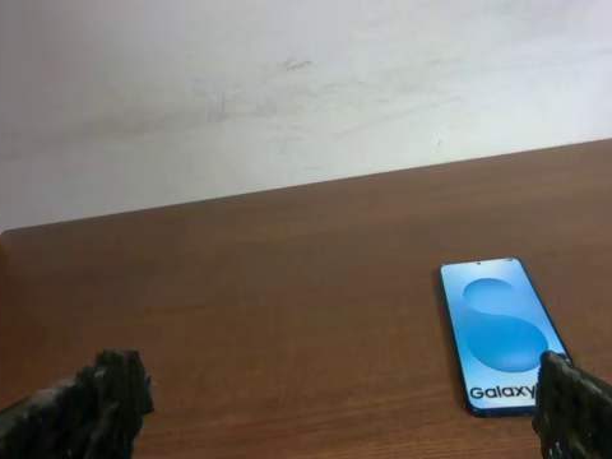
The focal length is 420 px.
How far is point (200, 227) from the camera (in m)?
0.56
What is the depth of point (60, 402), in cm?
6.9
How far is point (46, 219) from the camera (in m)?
0.66
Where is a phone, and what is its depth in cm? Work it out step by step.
Location: (505, 332)
Edge pixels: (457, 345), (552, 326)
Apparent span = sqrt((552 - 457)^2 + (345 - 326)^2) = 97 px
Physical span: about 7.4 cm
Distance = focal length * physical span / apparent span = 420 * 7.4 / 97 = 32.0 cm
